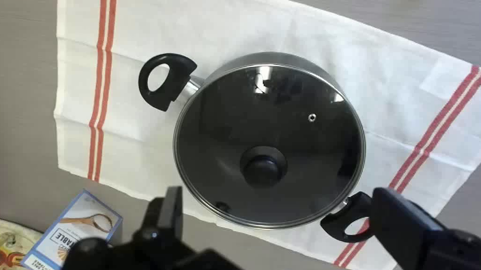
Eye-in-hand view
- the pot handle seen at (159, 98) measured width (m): 0.058
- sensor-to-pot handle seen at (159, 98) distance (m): 0.452
